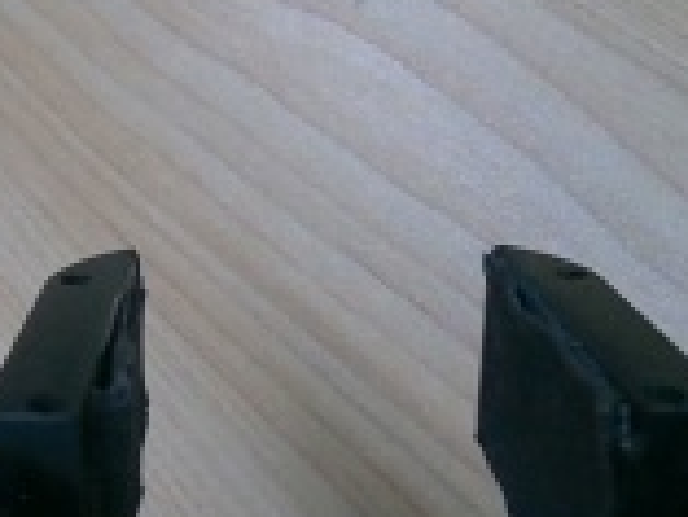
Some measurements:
Operator: Estimate the camera's range to the point at x=431, y=326.
Robot: 153 mm
Operator: Estimate how far the point at x=344, y=392 lies from the point at x=265, y=405 in the physical scene.
Robot: 13 mm
Operator: Between the point at x=24, y=173 and the point at x=431, y=326, how far is it?
Robot: 80 mm
Operator: Give me the range from the camera to the point at x=265, y=405.
Robot: 150 mm
Operator: Estimate the camera's range to the point at x=532, y=208.
Robot: 160 mm
Operator: camera to the point at x=475, y=326 distance pls
Robot: 153 mm
Operator: What is the Euclidean distance between the point at x=532, y=208 and the point at x=273, y=339?
Robot: 47 mm
